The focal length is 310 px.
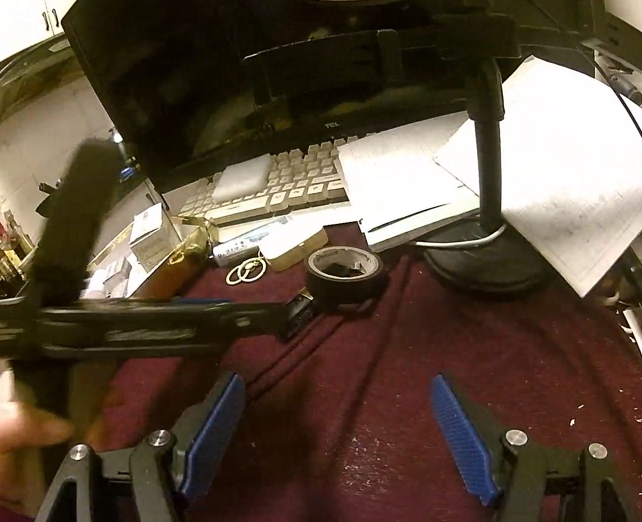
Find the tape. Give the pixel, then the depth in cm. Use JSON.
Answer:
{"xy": [344, 273], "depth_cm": 22.5}

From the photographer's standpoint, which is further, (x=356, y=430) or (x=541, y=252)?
(x=541, y=252)

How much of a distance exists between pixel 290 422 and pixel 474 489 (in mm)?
121

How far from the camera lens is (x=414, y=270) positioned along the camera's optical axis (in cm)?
22.2

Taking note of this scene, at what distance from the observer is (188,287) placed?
1.033ft

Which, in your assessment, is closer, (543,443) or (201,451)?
(201,451)

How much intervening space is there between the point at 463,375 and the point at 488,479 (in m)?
0.098

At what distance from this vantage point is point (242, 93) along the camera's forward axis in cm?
35.9

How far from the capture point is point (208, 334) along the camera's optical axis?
12.2cm

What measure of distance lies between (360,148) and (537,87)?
194 mm

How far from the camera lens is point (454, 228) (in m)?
0.216

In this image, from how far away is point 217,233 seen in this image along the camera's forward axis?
34.6 cm

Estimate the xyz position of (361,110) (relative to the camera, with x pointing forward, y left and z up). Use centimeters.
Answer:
(35.3, -4.8, 18.9)

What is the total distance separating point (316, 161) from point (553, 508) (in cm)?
39.7

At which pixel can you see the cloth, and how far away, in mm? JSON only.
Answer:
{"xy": [392, 378], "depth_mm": 160}

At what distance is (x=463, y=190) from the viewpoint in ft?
0.745

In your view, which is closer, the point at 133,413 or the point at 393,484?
the point at 393,484

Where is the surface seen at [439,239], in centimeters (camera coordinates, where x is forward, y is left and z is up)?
(21.7, -8.7, 1.7)

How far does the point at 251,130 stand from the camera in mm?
400
